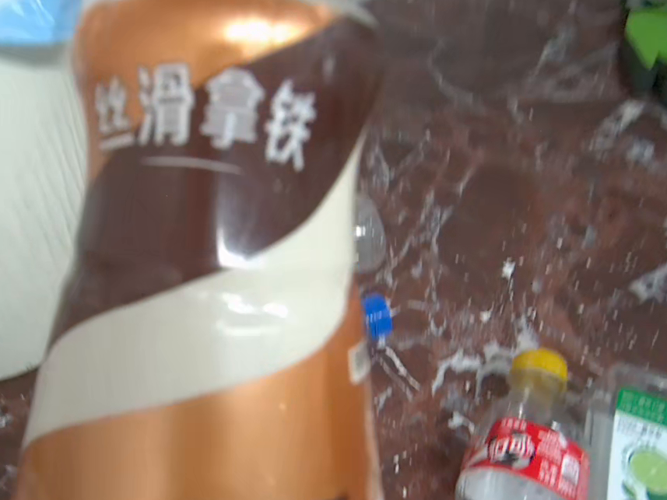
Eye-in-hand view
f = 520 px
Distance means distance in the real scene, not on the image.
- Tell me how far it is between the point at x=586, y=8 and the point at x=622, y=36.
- around 0.064 meters
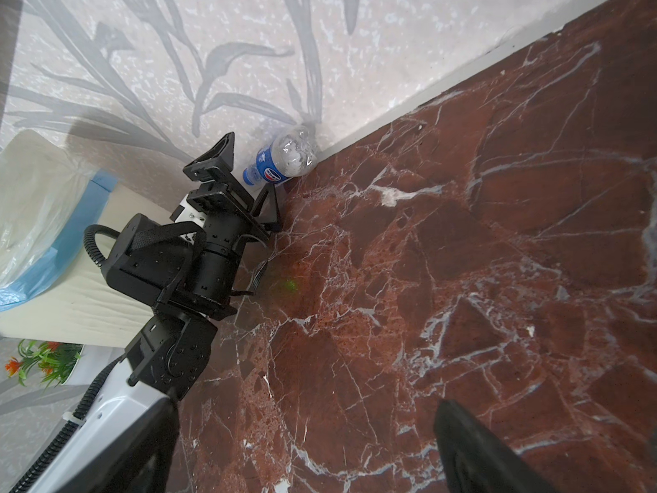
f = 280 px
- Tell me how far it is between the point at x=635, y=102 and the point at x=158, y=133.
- around 0.543 meters
